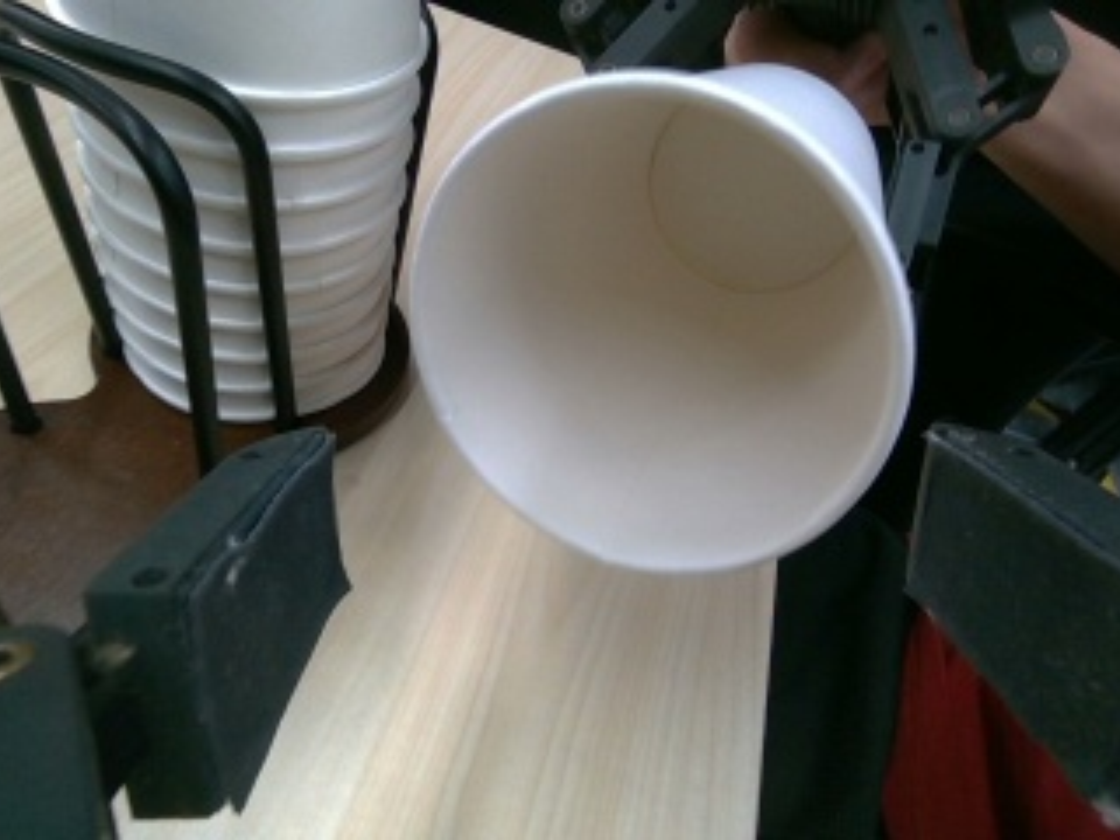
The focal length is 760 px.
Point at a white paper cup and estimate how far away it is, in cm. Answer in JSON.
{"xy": [663, 320], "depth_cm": 18.9}
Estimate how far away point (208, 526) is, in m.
0.073
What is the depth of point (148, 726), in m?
0.066
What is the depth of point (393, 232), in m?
0.236
